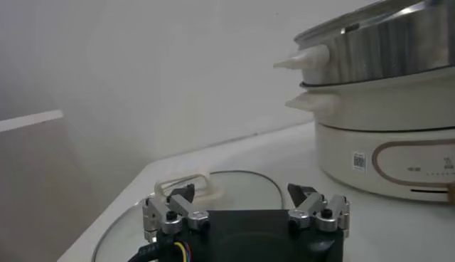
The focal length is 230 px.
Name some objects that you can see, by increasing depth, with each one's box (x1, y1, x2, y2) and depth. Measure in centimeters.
white electric cooker: [275, 0, 455, 202], 23.4 cm
glass pot lid: [92, 170, 284, 262], 39.9 cm

